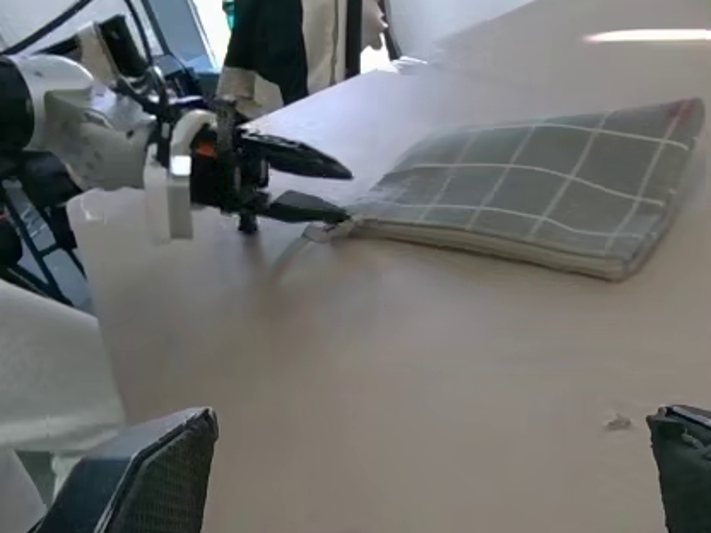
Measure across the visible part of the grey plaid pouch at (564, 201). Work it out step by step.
True size ≈ 19.9 cm
Edges: (350, 229), (681, 186)
Size in the image = √((681 - 350)² + (229 - 186)²) = 334 px
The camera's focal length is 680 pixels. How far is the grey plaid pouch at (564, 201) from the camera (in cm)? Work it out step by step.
Distance = focal length × true size / size in the image = 680 × 19.9 / 334 = 40.5 cm
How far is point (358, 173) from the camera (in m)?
0.527
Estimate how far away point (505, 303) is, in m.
0.340
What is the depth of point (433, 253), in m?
0.404
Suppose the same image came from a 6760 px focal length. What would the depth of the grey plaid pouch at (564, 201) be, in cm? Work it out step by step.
Distance = focal length × true size / size in the image = 6760 × 19.9 / 334 = 402.8 cm
